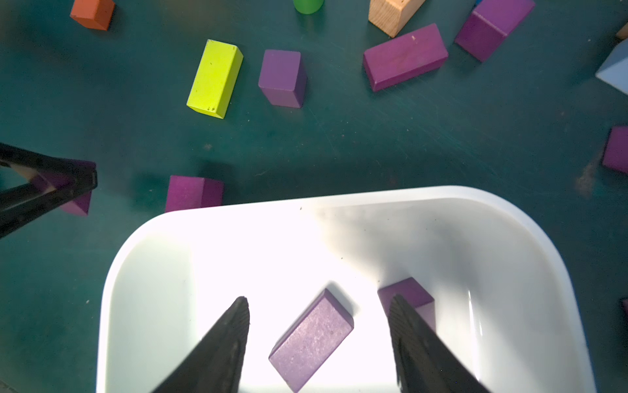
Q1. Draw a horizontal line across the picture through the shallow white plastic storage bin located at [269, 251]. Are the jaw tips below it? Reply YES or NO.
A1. YES

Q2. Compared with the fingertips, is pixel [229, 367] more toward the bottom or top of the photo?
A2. bottom

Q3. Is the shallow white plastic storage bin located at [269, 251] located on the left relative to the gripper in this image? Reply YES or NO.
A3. YES

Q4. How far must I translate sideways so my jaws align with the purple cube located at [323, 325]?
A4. right 7mm

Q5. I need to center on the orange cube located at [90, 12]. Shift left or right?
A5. left

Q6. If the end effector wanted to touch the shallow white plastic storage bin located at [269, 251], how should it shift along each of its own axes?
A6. left 38mm; down 39mm; forward 79mm

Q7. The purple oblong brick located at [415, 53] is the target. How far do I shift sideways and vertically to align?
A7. right 79mm; up 97mm

